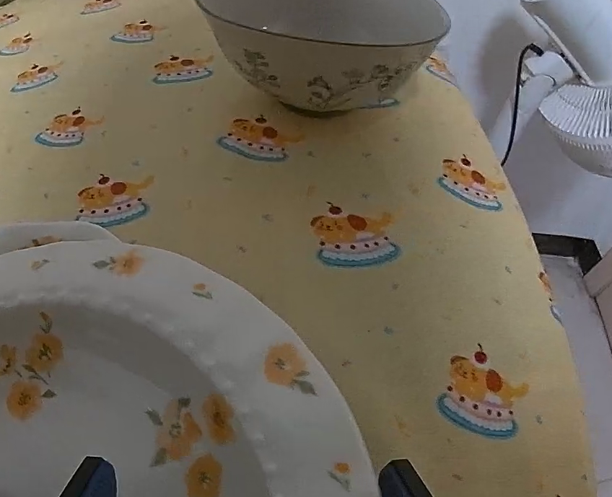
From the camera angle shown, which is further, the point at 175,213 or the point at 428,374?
the point at 175,213

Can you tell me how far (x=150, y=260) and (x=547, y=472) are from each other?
17.7 cm

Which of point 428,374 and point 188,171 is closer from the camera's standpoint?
point 428,374

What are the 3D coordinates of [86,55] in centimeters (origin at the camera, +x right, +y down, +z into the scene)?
(-15.8, -15.8, 29.0)

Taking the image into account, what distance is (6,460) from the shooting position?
0.368 ft

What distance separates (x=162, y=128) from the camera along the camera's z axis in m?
0.239

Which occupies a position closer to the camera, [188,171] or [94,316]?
[94,316]

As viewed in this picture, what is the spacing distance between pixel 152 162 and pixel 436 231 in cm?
14.7

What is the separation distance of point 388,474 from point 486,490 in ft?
0.272

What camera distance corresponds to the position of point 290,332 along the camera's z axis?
0.392 ft

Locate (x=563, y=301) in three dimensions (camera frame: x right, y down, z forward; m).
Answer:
(0.732, 0.108, 1.107)

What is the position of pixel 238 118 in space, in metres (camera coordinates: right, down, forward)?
(-0.036, -0.076, 0.247)

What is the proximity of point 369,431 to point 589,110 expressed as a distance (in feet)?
1.687

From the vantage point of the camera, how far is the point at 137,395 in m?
0.121

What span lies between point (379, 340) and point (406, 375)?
0.059 ft

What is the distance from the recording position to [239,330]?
119mm

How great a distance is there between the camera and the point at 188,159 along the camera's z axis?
225 mm

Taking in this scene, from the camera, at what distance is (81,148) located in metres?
0.228

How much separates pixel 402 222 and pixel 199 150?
0.361ft

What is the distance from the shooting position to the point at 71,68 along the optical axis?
0.917 feet

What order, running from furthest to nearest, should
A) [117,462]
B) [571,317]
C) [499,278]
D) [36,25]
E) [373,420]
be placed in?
[571,317]
[36,25]
[499,278]
[373,420]
[117,462]

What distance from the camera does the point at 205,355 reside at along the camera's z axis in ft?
0.375

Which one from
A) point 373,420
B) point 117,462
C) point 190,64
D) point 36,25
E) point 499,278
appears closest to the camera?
point 117,462
